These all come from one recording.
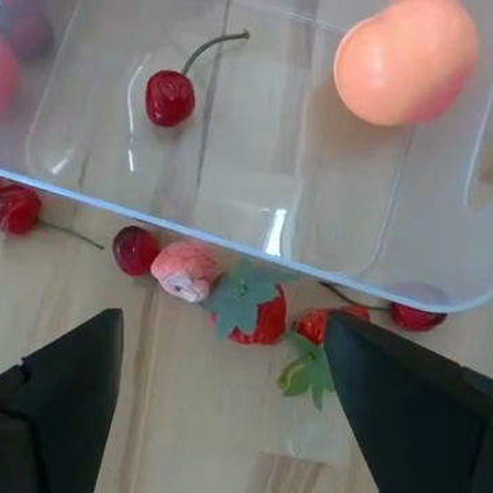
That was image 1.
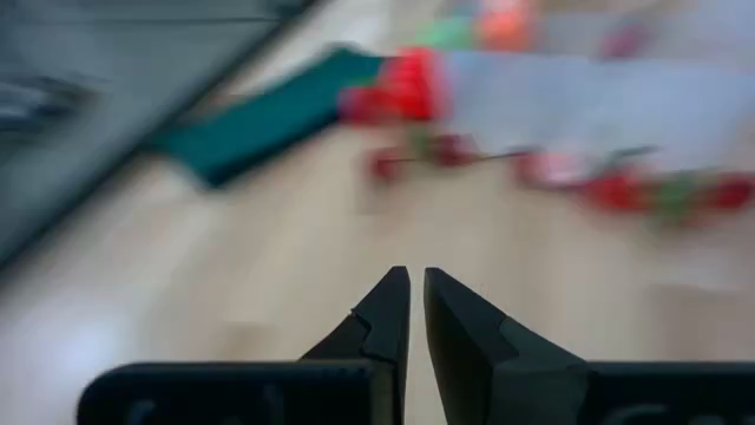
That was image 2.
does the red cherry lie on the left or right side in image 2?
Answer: Right
